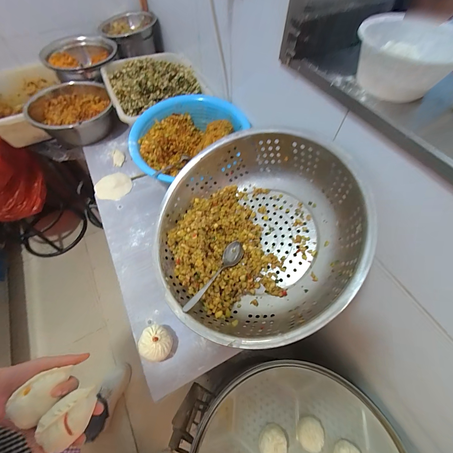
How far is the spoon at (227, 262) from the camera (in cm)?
45.7
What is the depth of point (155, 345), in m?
0.430
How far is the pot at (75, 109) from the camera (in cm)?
78.3
